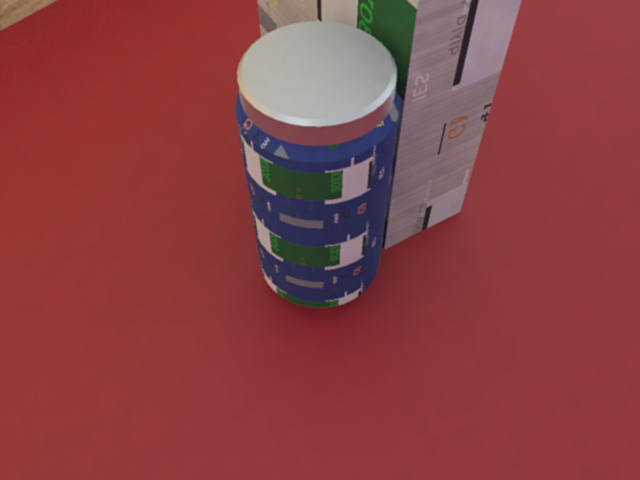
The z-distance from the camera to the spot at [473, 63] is 29.5cm.
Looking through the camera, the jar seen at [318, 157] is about 25.6cm away.
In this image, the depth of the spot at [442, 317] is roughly 36.1cm.
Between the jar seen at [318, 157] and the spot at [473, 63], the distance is 9.9cm.
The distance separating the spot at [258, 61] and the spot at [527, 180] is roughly 23.8cm.
